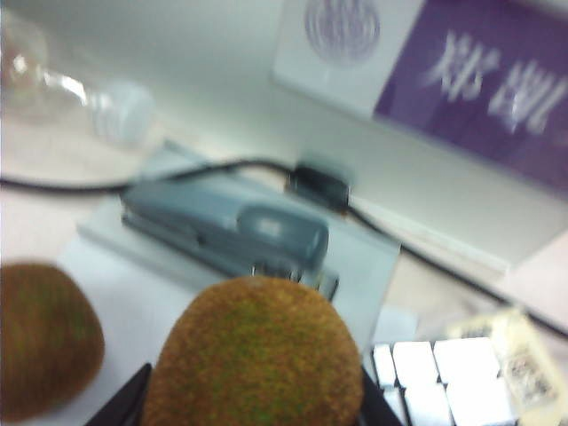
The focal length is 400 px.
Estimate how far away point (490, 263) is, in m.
0.276
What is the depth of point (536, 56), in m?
0.164
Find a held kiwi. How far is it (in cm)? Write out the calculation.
Pixel: (253, 354)
Endpoints: (161, 351), (358, 351)
Span in pixels = 358 - 161 = 197 px
True span ~ 4.2 cm
Distance from the camera = focal length * true span / span in pixels = 400 * 4.2 / 197 = 8.5 cm
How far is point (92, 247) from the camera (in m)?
0.240
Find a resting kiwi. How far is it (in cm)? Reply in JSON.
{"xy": [45, 337], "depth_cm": 16.3}
